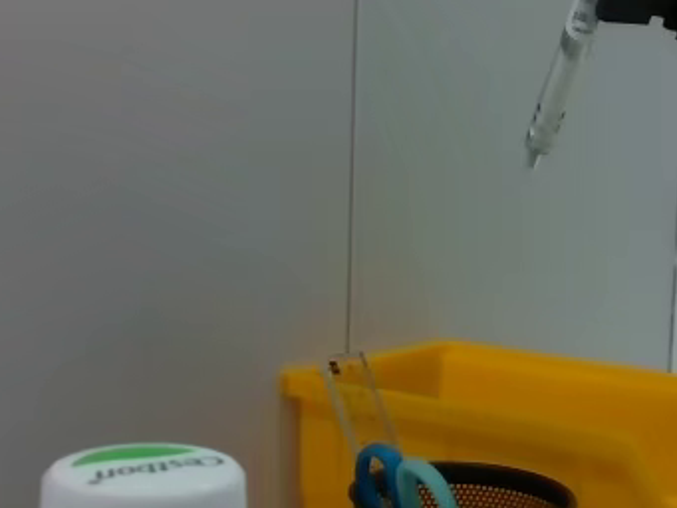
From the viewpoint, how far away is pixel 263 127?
55.1 centimetres

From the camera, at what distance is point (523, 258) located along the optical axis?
0.749 meters

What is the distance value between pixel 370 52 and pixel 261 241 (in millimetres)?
122

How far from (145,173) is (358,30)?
157 millimetres

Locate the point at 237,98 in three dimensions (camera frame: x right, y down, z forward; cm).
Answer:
(-4.5, -6.9, 53.6)

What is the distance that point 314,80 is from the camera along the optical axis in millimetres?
577

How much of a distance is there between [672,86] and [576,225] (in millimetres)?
170

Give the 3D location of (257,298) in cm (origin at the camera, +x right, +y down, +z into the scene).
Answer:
(-3.8, 2.1, 55.7)

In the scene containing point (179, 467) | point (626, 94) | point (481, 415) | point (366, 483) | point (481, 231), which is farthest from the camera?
point (626, 94)

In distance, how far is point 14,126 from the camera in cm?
44.6

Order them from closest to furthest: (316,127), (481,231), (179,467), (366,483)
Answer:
1. (179,467)
2. (366,483)
3. (316,127)
4. (481,231)

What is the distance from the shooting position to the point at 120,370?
49.4 centimetres

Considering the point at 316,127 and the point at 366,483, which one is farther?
the point at 316,127

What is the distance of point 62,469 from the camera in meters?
0.192

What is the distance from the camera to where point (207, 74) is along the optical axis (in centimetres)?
52.0

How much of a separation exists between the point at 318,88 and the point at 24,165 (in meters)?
0.174

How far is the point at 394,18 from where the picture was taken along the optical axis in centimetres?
62.3

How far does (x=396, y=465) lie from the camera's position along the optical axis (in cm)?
42.5

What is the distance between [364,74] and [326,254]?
0.307 ft

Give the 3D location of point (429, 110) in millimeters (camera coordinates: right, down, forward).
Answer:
(50, -78, 656)

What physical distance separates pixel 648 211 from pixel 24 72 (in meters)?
0.560

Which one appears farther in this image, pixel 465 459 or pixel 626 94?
pixel 626 94

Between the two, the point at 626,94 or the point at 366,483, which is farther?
the point at 626,94
